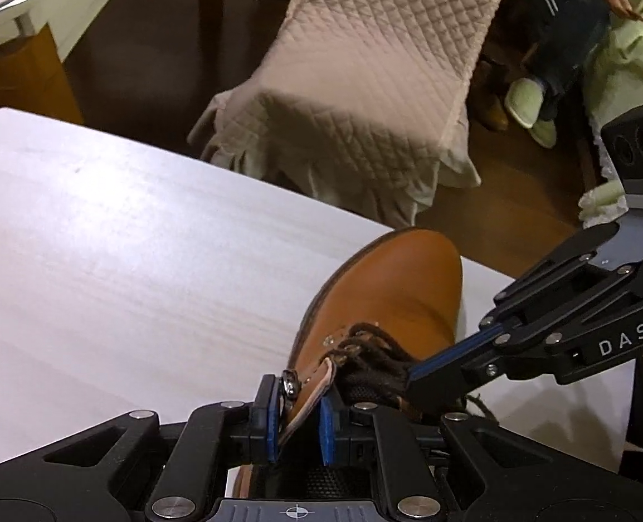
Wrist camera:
the spot at pixel (120, 35) depth (from camera) ... 47.3 in.
the spot at pixel (27, 418) observed depth ... 9.2 in.
the spot at pixel (192, 54) or the spot at pixel (584, 400) farther away ... The spot at pixel (192, 54).
depth of the spot at pixel (219, 350) ... 11.3 in.
distance from camera to the spot at pixel (307, 262) ... 12.7 in.
